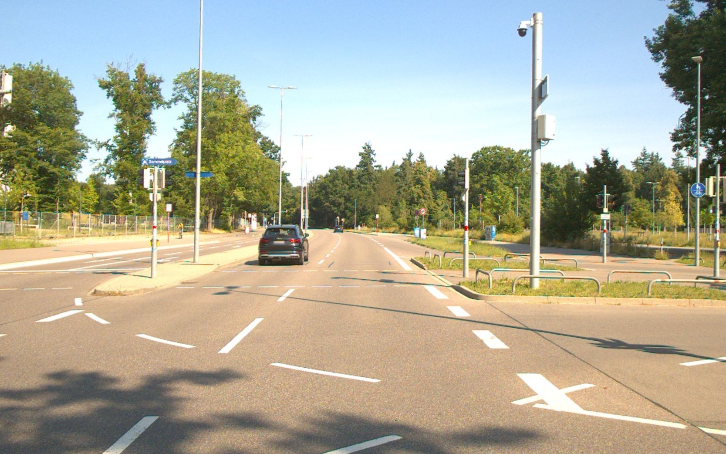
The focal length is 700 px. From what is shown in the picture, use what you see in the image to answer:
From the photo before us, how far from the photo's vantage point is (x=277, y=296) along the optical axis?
51.0ft

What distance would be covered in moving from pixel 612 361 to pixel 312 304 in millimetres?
6788

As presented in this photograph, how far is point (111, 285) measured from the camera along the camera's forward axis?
18.6 meters

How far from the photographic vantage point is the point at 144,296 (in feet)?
51.4

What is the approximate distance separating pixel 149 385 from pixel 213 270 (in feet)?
60.1

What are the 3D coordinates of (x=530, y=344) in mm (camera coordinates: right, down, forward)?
(2137, 1425, 8937)

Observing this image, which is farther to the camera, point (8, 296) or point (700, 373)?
point (8, 296)

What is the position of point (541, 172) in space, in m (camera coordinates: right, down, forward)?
(4.10, -1.20, 16.07)

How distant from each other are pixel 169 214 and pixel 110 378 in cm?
5213

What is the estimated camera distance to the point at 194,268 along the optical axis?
25212mm

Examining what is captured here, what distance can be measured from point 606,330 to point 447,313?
2655 mm

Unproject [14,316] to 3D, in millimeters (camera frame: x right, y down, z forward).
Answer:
(-5950, 1465, 12138)

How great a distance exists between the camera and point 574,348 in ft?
28.4

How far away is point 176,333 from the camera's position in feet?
32.9

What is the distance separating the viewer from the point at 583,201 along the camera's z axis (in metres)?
49.0

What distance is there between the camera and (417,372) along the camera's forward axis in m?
7.35

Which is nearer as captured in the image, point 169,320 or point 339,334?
point 339,334

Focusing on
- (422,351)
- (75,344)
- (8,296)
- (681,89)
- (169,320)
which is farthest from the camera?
(681,89)

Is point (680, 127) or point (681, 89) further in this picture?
point (680, 127)

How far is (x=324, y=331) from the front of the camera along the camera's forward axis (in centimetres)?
1010

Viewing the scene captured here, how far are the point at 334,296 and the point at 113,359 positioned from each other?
7582 millimetres

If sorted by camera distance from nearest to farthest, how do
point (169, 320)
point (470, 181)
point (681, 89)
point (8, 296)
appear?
point (169, 320) < point (8, 296) < point (470, 181) < point (681, 89)

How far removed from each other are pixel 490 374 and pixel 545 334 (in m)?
2.81
